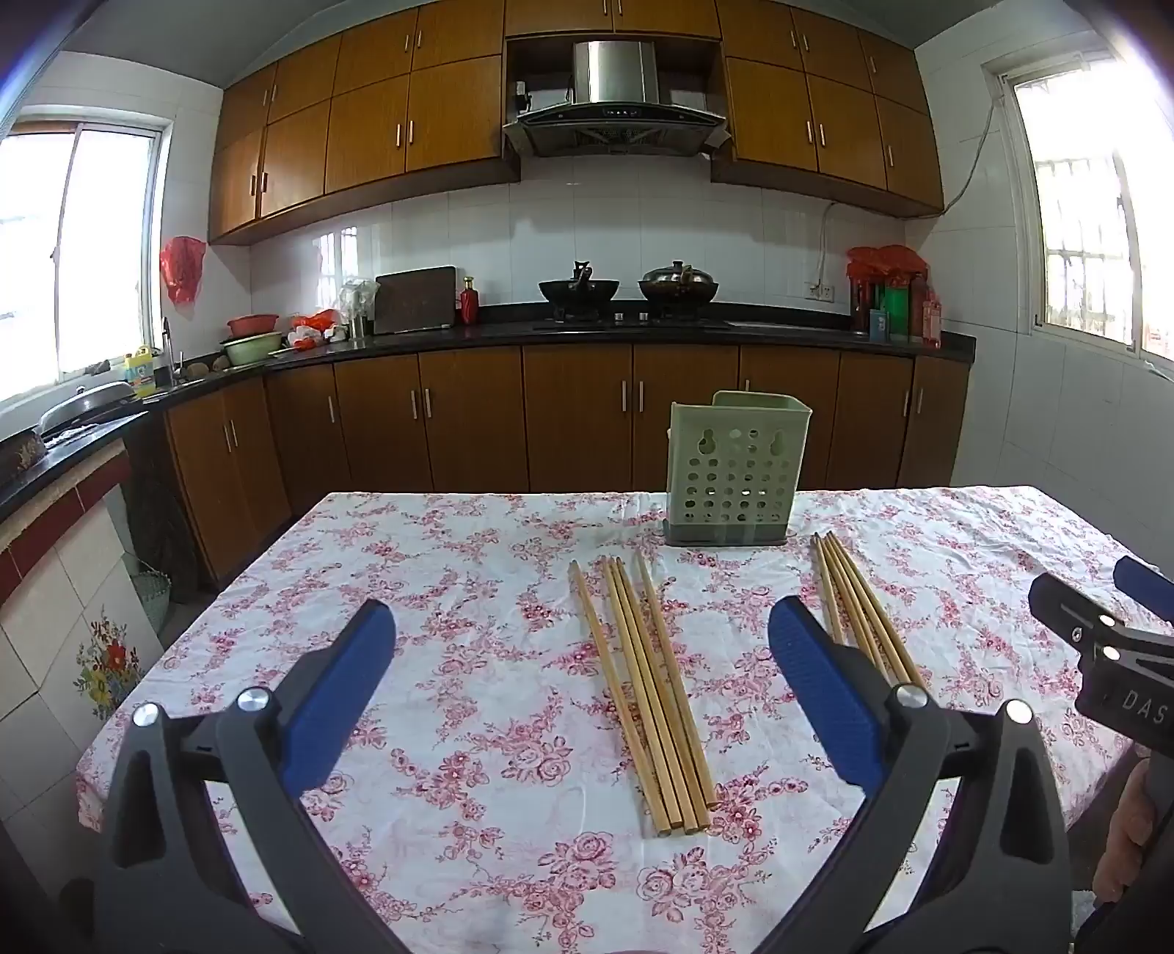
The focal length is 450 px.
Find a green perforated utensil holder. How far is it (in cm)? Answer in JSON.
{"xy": [736, 470], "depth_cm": 37.6}
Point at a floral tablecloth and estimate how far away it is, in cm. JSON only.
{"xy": [478, 602], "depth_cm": 33.3}
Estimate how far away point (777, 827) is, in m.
0.152
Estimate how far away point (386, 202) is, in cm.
163.5
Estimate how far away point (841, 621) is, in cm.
29.0
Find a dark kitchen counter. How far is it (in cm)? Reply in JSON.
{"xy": [661, 331], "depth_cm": 136.0}
